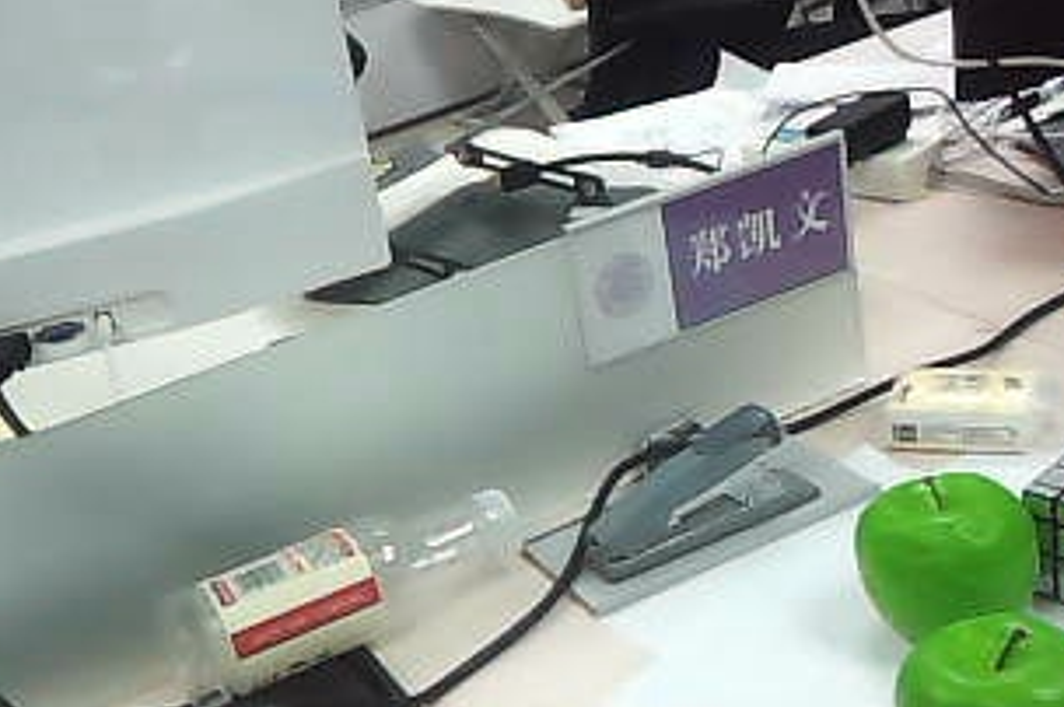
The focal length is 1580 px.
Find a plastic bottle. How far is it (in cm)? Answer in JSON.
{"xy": [337, 589], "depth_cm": 82.4}
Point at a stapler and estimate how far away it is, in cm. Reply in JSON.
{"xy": [719, 491], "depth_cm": 87.1}
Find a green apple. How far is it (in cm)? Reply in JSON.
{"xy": [1006, 701], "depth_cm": 61.1}
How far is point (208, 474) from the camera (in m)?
0.84
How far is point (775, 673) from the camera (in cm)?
76.4
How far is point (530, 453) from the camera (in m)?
0.92
